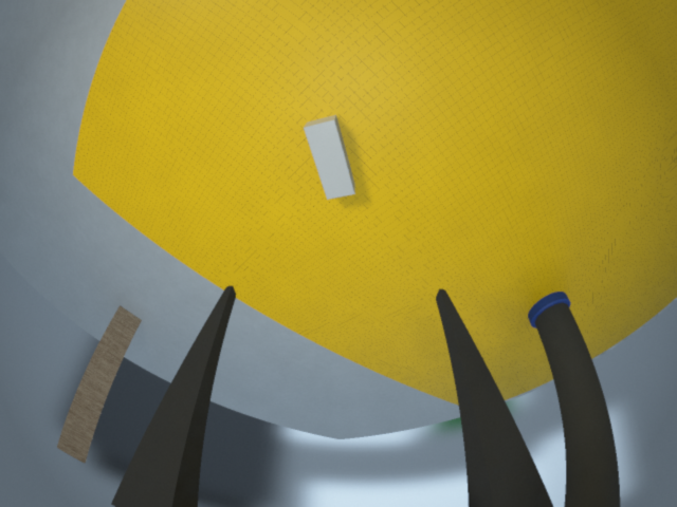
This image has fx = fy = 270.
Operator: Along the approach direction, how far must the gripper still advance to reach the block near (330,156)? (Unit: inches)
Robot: 5.6
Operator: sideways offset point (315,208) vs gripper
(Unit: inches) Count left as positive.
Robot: +1.0
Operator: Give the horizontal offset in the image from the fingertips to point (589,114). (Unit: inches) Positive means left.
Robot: -10.9
